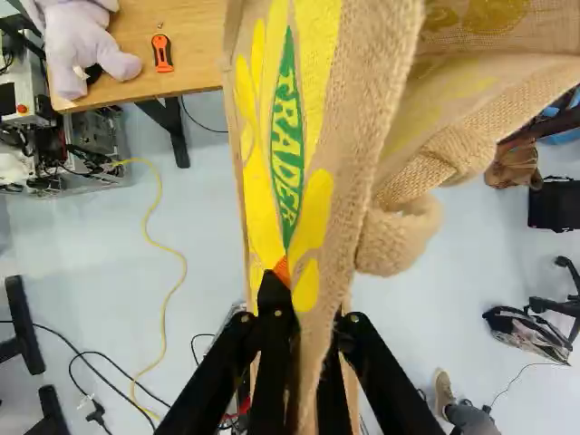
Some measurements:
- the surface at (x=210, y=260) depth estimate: 1273mm
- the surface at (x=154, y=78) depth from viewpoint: 588mm
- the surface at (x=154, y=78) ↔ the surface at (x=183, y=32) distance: 154mm
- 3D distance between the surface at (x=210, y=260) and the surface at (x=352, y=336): 1280mm
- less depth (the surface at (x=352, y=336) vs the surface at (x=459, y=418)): The surface at (x=352, y=336)
